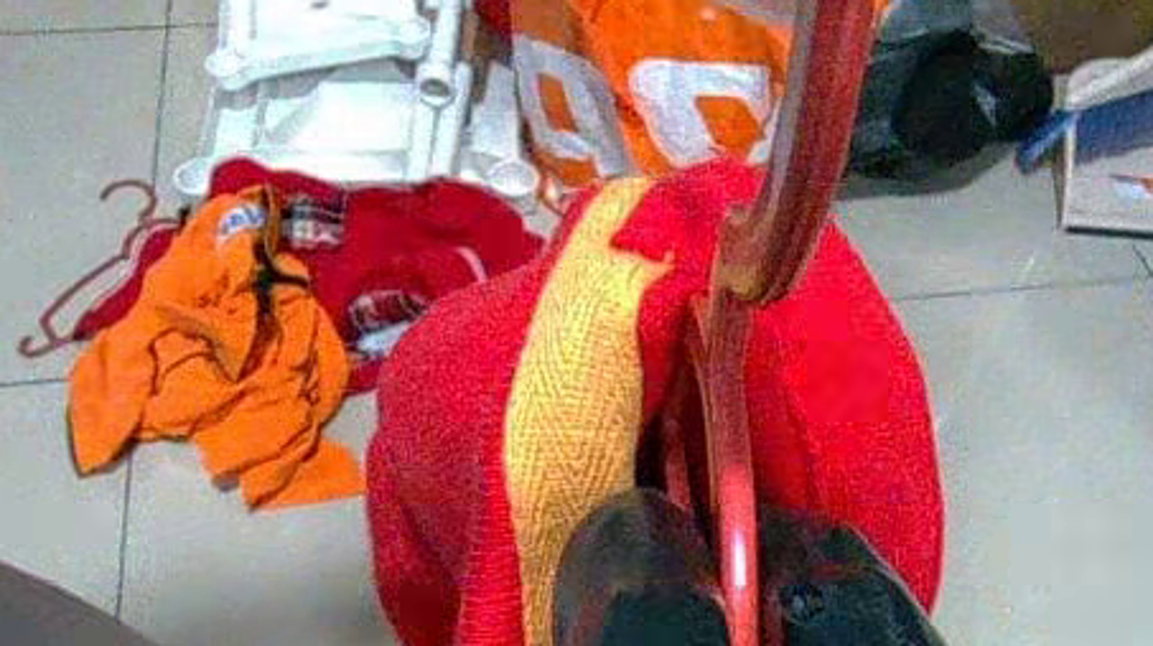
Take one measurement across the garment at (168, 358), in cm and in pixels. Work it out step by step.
Actual size ≈ 24.9 cm
Edge pixels: (71, 369), (337, 341)
Size in pixels = √((337 − 71)² + (369 − 341)²) = 267 px
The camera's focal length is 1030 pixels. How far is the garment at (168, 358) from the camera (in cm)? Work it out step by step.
Distance from the camera = focal length × actual size ÷ size in pixels = 1030 × 24.9 ÷ 267 = 96.1 cm
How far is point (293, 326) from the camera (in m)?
0.975
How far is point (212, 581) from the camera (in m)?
0.887
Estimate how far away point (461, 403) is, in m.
0.126
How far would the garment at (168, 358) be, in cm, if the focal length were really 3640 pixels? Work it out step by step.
Distance from the camera = focal length × actual size ÷ size in pixels = 3640 × 24.9 ÷ 267 = 339.5 cm
